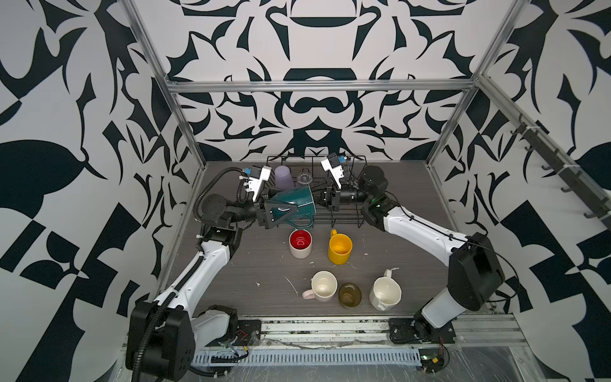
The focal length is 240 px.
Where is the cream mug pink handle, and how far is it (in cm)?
(324, 287), 83.4 cm
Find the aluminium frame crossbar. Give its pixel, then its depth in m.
(307, 86), 0.954 m
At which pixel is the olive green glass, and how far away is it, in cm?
(350, 295), 82.2 cm
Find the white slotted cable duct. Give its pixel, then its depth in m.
(400, 357), 0.715 m
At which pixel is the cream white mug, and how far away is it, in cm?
(385, 293), 82.4 cm
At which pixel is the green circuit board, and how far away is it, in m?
(431, 358), 0.721 m
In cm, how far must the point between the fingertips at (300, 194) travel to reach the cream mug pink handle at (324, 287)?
37.5
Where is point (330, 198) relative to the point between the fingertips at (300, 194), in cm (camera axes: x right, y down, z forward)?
8.1, 1.1, -1.6
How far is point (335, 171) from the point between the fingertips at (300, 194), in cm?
11.6
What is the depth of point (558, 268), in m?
0.647
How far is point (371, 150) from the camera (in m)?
1.234
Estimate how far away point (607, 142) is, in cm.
54.2
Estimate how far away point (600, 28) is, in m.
0.555
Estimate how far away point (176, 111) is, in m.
1.020
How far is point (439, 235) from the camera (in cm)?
50.8
